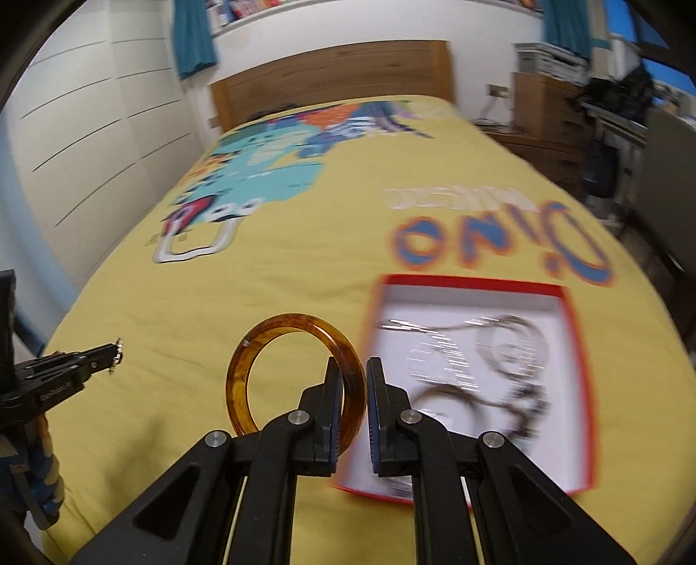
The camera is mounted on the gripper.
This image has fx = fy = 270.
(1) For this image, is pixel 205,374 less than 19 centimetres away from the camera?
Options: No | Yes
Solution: No
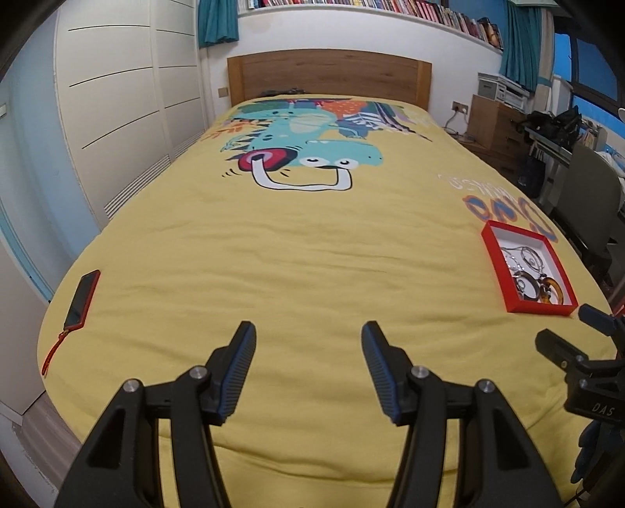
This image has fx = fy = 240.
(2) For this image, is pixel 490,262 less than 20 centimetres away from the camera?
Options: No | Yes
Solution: No
